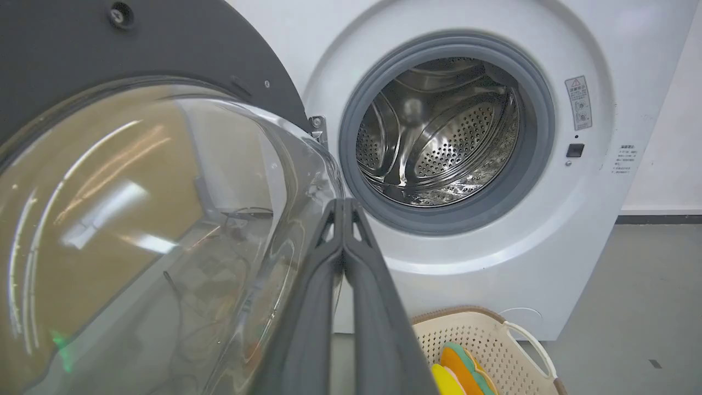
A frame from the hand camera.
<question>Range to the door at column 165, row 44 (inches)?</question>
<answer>7.3</answer>
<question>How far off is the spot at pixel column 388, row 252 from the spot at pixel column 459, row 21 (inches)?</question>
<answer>15.8</answer>
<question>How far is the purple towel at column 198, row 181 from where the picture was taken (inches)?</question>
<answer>no purple towel in this image</answer>
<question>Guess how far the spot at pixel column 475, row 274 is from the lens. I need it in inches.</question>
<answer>20.3</answer>
